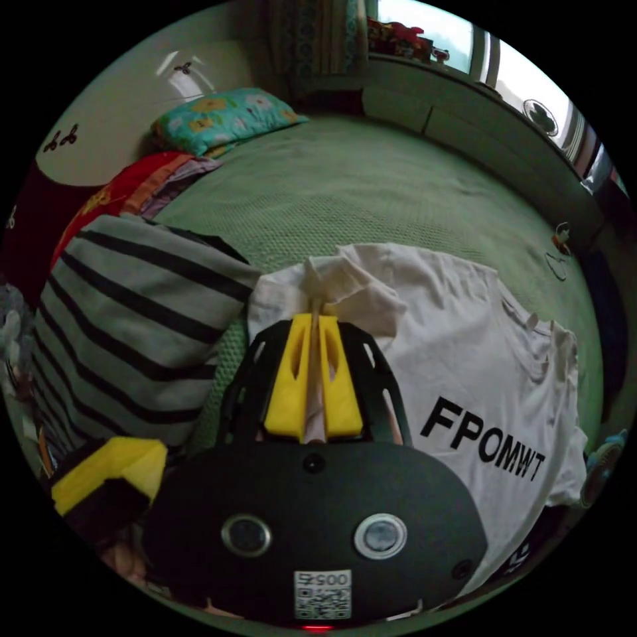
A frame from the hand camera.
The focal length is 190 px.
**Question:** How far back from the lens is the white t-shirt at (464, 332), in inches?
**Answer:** 8.4 in

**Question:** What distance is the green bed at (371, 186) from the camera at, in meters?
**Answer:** 0.349 m

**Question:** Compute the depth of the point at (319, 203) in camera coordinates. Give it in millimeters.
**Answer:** 315 mm

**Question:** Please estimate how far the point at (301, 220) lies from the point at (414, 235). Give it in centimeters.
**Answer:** 20.0 cm

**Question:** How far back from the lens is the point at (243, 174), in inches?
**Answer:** 15.6 in

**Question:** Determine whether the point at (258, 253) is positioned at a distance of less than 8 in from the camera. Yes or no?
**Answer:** no

